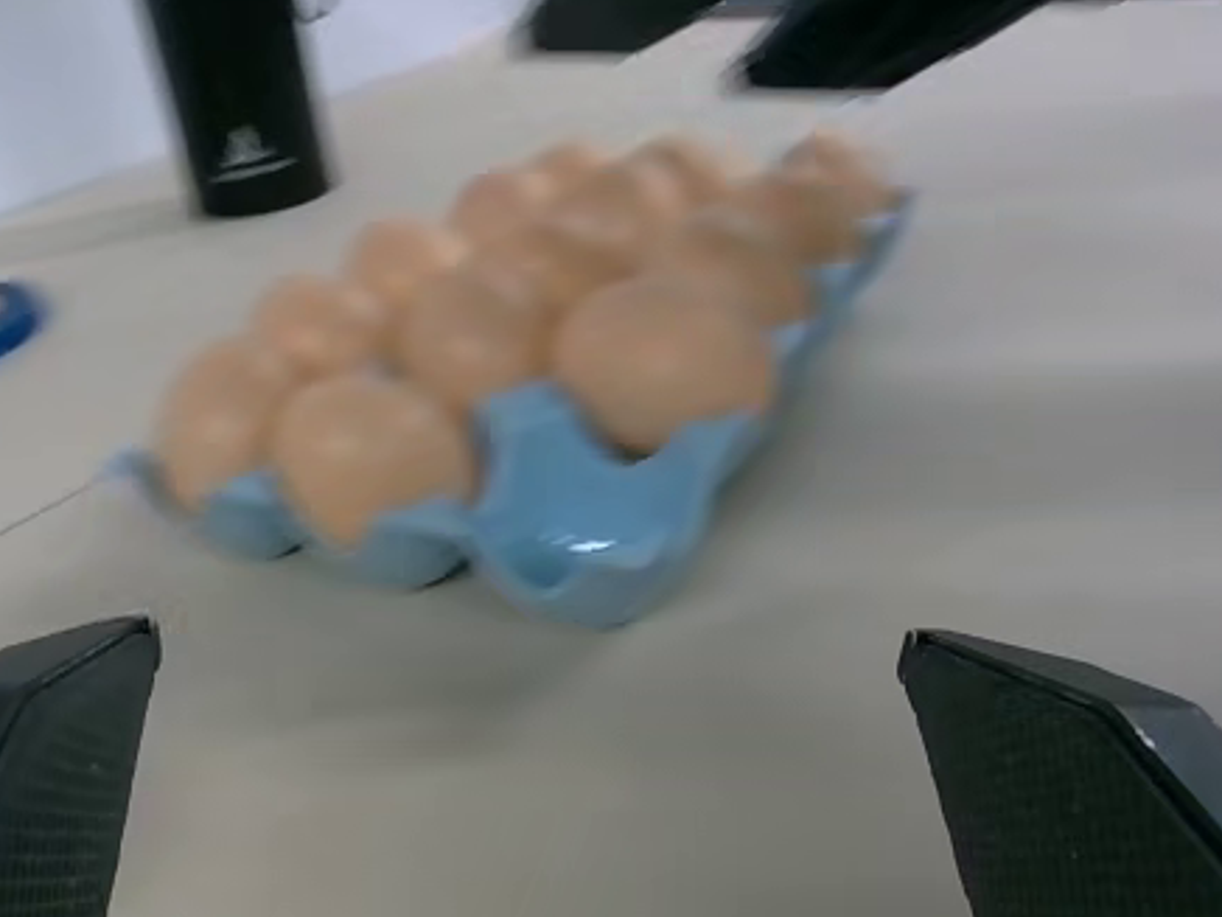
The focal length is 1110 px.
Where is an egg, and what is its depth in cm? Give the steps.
Location: (365, 447)
Edges: (281, 486), (452, 416)
Size in pixels = √((452 - 281)² + (486 - 416)²) = 185 px
True size ≈ 4.0 cm
Depth = focal length · true size / size in pixels = 1110 · 4.0 / 185 = 24.0 cm
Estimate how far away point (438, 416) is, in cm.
23.6
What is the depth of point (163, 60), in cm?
53.6
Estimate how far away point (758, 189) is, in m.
0.31
